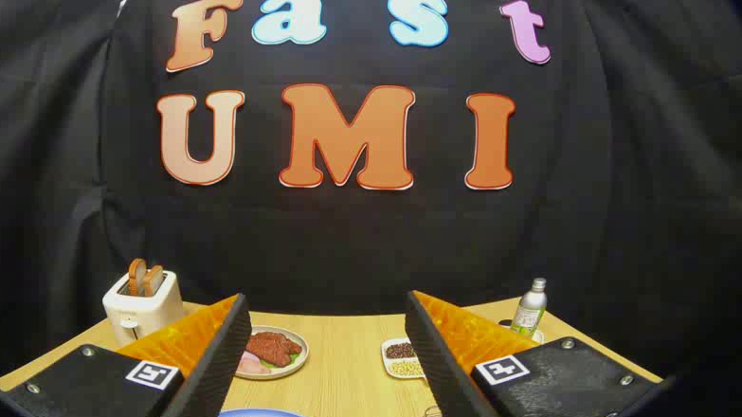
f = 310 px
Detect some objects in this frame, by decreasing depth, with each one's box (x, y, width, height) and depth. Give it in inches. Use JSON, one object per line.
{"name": "orange letter", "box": [157, 91, 87, 95], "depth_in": 32.9}
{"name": "orange letter", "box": [280, 83, 136, 107], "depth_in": 30.4}
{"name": "orange letter", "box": [464, 94, 52, 96], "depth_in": 29.6}
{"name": "purple letter", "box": [499, 0, 52, 64], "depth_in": 28.7}
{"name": "plate of food", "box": [236, 325, 73, 55], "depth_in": 19.3}
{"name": "plate of food", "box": [381, 337, 43, 42], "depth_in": 18.4}
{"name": "green bottle", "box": [510, 278, 37, 58], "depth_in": 16.5}
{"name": "white toaster", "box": [102, 270, 84, 78], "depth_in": 15.6}

